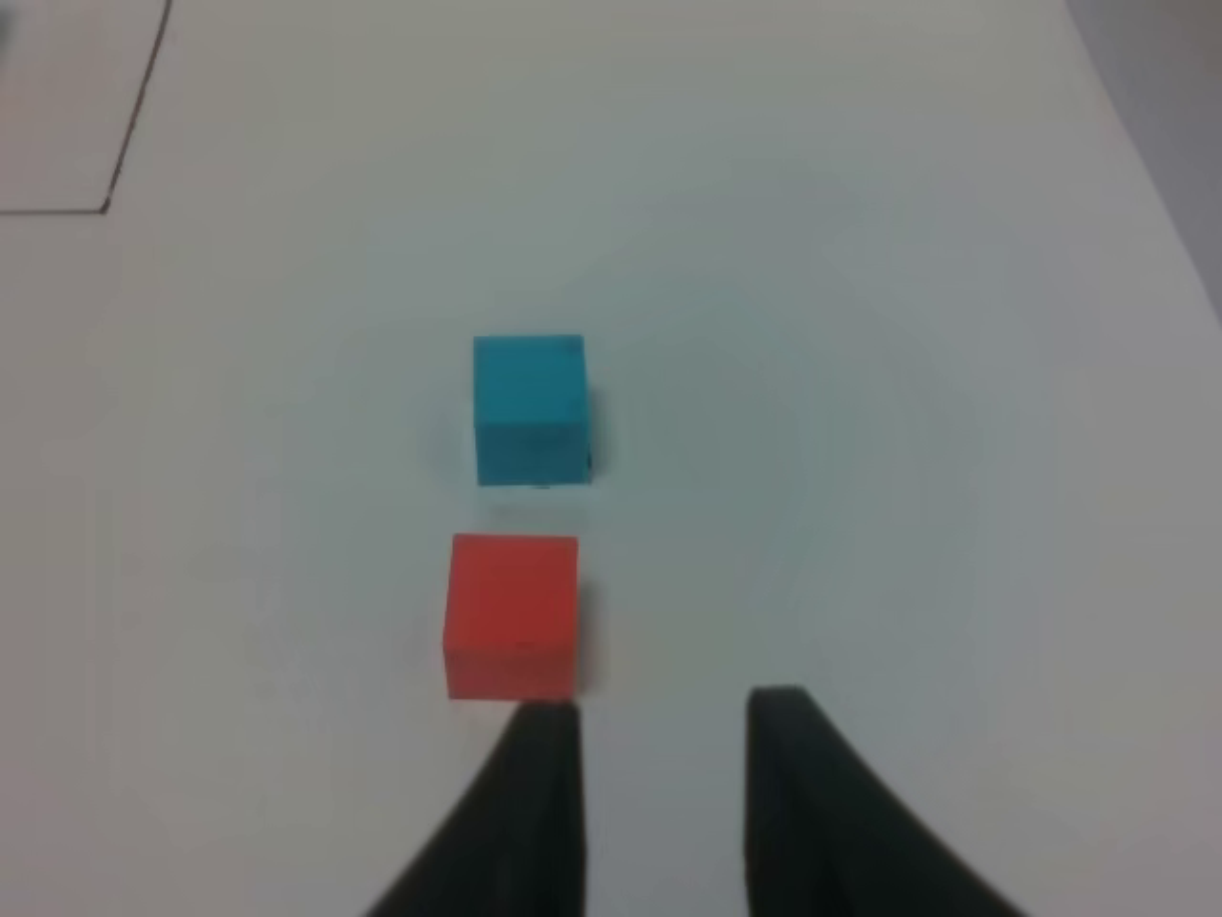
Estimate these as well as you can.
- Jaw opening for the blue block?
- Just about 3.9 centimeters.
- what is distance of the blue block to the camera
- About 40.8 centimeters.
